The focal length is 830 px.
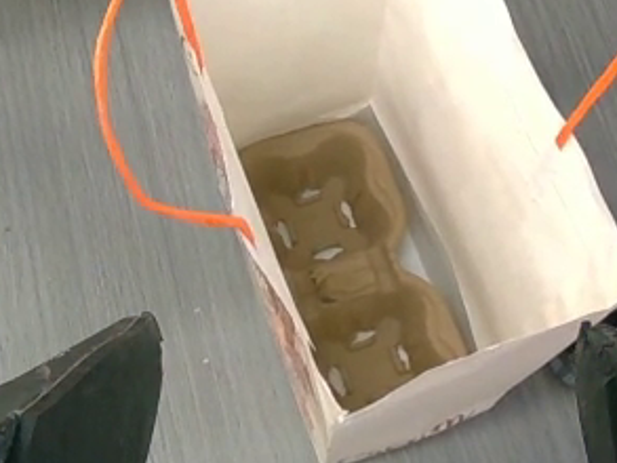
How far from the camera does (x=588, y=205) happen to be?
296mm

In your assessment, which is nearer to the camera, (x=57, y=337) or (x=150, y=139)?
(x=57, y=337)

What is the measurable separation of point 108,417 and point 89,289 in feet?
1.49

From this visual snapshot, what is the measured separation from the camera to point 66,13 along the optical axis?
635mm

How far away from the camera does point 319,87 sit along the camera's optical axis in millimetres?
505

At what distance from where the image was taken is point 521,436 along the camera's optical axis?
1.710ft

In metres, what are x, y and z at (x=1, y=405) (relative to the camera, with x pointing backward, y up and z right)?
(-0.104, -0.021, -0.037)

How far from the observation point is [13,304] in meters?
0.56

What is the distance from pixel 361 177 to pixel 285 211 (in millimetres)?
57

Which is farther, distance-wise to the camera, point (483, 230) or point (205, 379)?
point (205, 379)

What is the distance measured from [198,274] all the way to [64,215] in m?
0.10

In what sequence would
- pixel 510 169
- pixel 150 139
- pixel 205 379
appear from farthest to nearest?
pixel 150 139, pixel 205 379, pixel 510 169

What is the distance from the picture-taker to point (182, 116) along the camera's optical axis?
60.4 centimetres

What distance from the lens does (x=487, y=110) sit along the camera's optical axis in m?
0.36

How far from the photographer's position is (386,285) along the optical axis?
20.46 inches

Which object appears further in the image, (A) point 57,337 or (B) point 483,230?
(A) point 57,337

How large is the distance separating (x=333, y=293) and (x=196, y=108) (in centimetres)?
18.5

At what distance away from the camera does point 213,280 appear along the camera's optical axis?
56.3cm

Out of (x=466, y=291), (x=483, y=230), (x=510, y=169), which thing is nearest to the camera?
(x=510, y=169)

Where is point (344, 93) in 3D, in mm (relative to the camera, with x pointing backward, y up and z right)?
(-523, 87, 23)

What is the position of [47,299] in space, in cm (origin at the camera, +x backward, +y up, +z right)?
(-56.3, -4.6, -17.2)

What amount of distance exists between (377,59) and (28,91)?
0.27 meters

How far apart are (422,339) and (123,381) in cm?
40.0
